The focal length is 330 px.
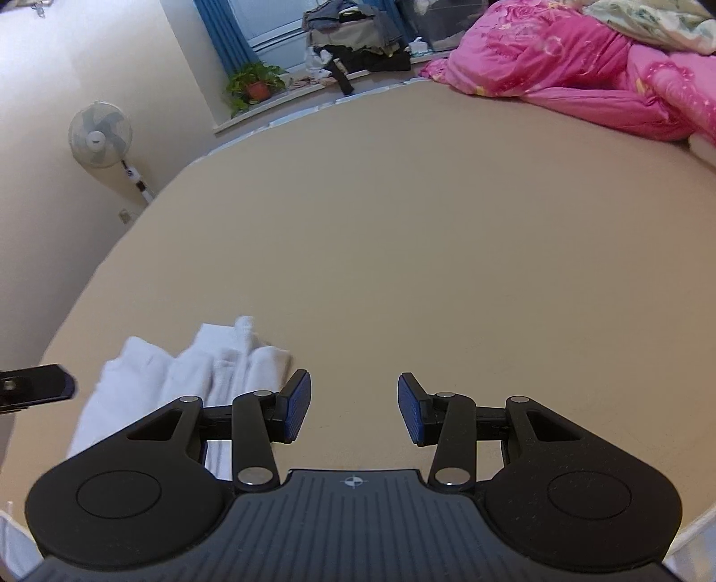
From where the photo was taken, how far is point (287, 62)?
2067mm

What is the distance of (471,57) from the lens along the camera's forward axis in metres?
0.762

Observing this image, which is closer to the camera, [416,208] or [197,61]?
[416,208]

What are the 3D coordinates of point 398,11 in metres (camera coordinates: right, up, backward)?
(0.306, 2.033, -1.707)

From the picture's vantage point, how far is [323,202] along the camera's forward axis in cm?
54.4

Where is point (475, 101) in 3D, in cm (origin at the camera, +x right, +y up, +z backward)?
(34.4, 56.3, -79.4)

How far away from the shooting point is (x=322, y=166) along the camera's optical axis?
2.238 ft

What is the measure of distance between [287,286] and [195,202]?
0.610 m

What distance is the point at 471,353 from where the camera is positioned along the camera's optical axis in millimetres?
261

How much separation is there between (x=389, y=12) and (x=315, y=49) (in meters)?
0.671

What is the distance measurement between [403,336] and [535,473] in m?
0.242

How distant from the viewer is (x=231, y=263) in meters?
0.495

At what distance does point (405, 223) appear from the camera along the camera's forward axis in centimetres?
42.6

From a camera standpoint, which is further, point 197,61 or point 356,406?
point 197,61

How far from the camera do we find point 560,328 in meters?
0.247

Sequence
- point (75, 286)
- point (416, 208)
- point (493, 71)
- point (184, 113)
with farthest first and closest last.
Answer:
1. point (184, 113)
2. point (75, 286)
3. point (493, 71)
4. point (416, 208)

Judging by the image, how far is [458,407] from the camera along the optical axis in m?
0.089

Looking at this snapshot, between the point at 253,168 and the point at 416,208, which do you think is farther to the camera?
the point at 253,168

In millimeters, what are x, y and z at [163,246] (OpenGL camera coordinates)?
(-444, 120, -675)

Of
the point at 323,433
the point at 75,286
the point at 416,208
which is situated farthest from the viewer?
the point at 75,286

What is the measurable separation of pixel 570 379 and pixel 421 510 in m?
0.225

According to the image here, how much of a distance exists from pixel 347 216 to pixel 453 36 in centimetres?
183.3

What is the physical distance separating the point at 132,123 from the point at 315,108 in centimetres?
137.4
